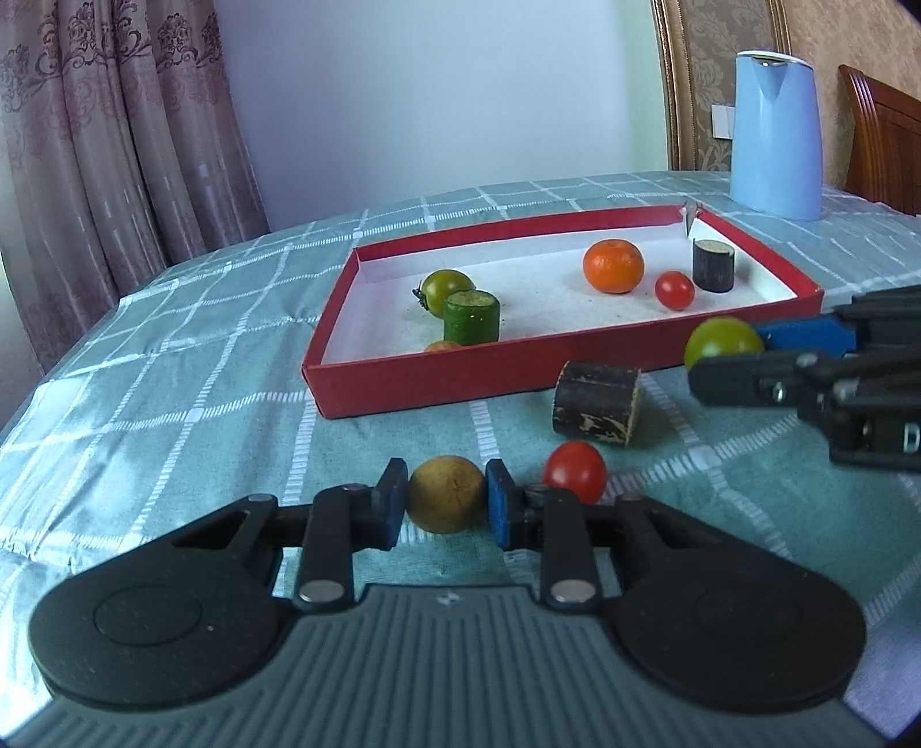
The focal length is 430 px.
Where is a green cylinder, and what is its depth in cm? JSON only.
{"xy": [471, 317], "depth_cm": 24.0}
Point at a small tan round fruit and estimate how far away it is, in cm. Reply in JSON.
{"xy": [446, 493], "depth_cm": 13.6}
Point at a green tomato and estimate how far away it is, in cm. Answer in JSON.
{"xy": [446, 286], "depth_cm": 27.2}
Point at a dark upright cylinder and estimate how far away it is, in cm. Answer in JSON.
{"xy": [714, 263], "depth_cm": 26.1}
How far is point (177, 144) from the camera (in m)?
0.923
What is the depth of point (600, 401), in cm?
16.6
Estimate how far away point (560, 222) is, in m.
0.356
